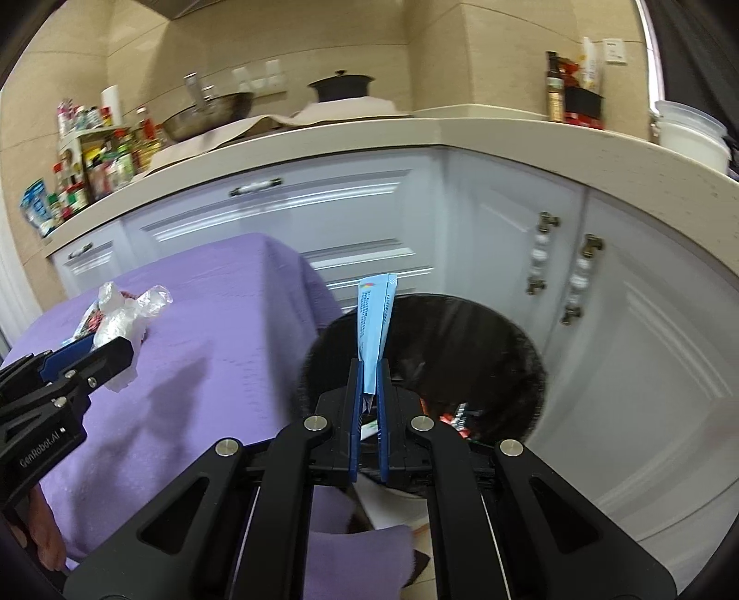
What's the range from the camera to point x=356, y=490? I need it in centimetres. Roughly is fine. It's about 41 centimetres away.
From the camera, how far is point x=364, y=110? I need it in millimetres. Somewhere near 605 millimetres.
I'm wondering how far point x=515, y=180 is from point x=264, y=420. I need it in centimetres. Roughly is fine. roughly 43 centimetres
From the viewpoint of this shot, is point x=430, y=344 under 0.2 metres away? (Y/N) N
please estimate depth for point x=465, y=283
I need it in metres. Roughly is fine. 0.64 metres from the camera.
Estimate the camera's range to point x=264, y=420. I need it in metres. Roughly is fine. Maybe 0.18 metres.
